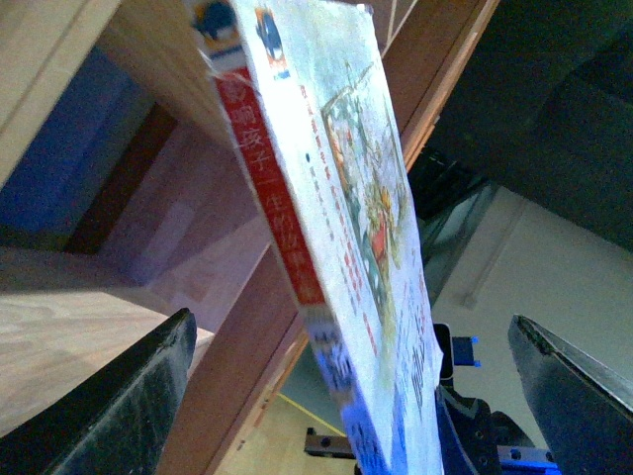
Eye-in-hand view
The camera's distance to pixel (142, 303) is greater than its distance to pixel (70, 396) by 56.5 cm.
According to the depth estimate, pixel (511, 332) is 10.0 cm from the camera.
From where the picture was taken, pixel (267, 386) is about 65.8 cm away.
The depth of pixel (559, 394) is 8.3 cm.
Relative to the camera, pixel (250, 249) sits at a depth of 69.9 cm.
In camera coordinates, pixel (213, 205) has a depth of 73.1 cm.
